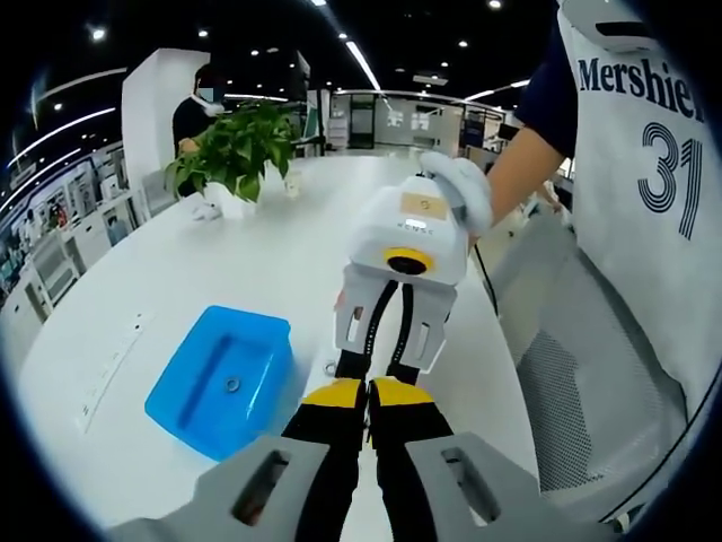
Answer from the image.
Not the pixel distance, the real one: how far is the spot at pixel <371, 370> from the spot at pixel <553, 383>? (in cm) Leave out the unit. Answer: 24.4
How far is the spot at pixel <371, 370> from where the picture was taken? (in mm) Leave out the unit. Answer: 260
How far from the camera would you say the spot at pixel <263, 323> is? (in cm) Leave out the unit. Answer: 25.5
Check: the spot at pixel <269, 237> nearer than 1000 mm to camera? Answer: Yes.
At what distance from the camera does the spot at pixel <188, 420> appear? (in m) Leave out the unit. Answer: 0.174
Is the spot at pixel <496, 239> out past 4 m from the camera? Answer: No.
